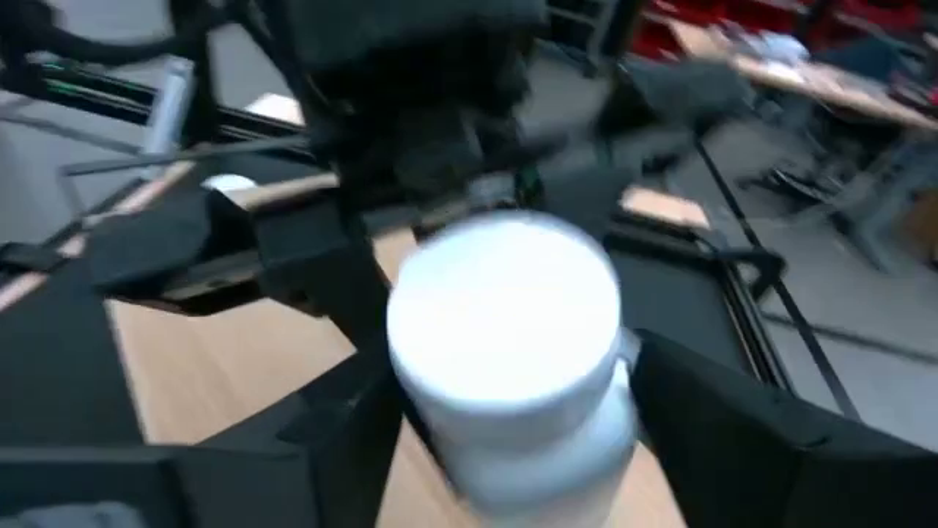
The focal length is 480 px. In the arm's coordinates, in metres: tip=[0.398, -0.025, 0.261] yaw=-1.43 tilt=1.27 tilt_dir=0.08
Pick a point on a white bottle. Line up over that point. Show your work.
White bottle: pixel (506, 336)
Spot straight below the gripper: (516, 347)
Error right in the picture: about -0.009 m
Error up in the picture: about -0.019 m, ignoring height (the point only appears above the landing spot because of the viewpoint)
Picture right, in the arm's axes = (cos(yaw), sin(yaw)) = (cos(-1.43), sin(-1.43)) = (0.140, -0.990)
Picture up, in the arm's axes = (-sin(yaw), cos(yaw)) = (0.990, 0.140)
Move = error right * picture right + error up * picture up = -0.009 * (0.140, -0.990) + (-0.019) * (0.990, 0.140) = (-0.020, 0.006) m
Goal = tip + move = (0.398, -0.025) + (-0.020, 0.006) = (0.378, -0.019) m
Length of the move = sqrt((-0.020)^2 + 0.006^2) = 0.021 m
Lined up before the move (within 0.02 m)? 0.021 >= 0.02, so no
